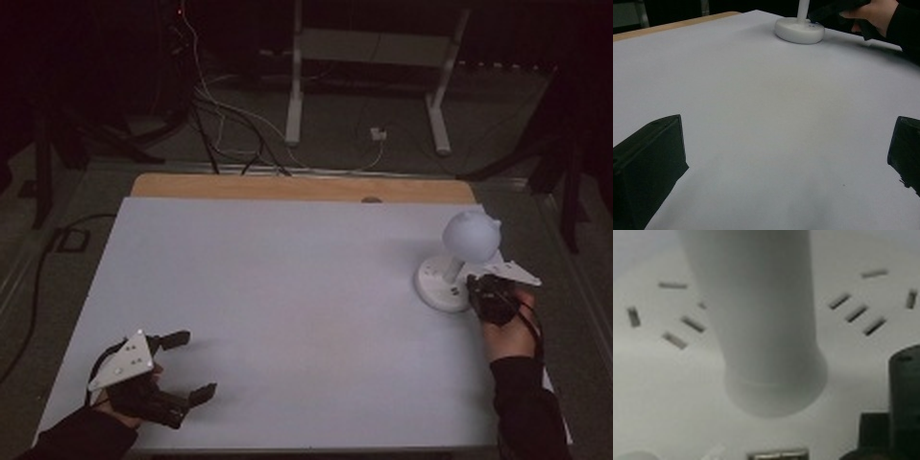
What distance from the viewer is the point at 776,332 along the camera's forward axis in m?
0.10

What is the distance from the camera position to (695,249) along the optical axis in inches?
3.39

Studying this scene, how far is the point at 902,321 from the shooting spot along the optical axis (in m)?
0.13

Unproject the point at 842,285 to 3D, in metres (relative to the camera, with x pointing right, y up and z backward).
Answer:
(0.022, 0.017, -0.140)

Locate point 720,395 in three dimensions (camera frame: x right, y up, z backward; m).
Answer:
(-0.010, -0.012, -0.122)

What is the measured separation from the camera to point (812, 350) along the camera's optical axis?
0.363 ft

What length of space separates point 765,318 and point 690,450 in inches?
1.50

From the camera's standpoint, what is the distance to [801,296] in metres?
0.10

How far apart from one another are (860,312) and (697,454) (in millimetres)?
56

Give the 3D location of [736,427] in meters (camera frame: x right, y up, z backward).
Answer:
(-0.006, -0.019, -0.117)

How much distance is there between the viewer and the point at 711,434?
0.12m

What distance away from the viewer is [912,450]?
72 millimetres

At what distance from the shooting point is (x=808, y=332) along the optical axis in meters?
0.10

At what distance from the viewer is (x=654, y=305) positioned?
0.467 ft
